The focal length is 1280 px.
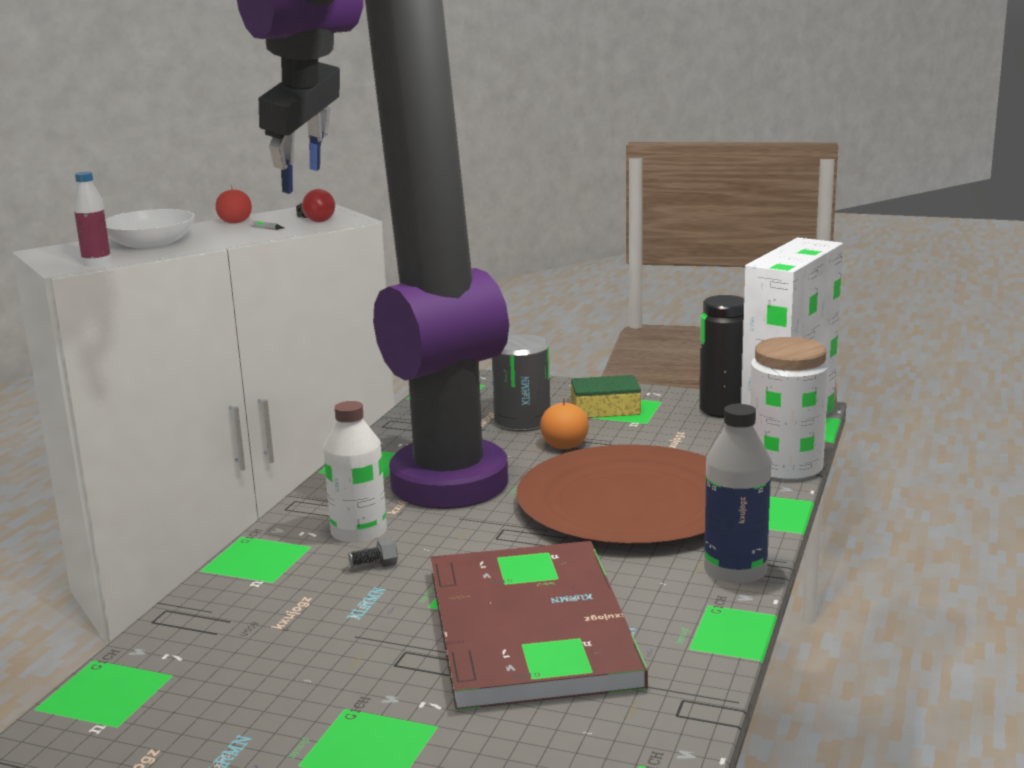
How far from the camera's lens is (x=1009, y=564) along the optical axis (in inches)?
104.16

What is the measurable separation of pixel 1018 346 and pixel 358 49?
2.318 metres

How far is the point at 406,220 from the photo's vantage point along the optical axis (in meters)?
1.371

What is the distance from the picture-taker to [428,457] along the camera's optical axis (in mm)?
1454

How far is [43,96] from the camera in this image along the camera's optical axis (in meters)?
3.769

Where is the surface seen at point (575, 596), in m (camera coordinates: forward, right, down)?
(1.210, 0.060, 0.201)

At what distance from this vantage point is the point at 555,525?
1.360m

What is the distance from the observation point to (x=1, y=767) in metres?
1.025

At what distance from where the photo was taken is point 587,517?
1.401m

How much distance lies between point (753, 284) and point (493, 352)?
330 mm

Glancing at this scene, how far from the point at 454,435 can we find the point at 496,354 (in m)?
0.103

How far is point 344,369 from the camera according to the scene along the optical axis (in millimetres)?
2591

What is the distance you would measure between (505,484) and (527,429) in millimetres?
176

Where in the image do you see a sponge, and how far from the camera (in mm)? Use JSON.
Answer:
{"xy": [607, 395], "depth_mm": 1676}

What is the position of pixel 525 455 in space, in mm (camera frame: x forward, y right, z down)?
(1577, 17, 88)

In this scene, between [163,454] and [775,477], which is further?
[163,454]

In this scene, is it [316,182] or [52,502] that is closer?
[52,502]

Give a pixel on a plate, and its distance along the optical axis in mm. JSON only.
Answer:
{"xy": [619, 493], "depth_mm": 1456}

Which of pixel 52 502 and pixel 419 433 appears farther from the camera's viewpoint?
pixel 52 502
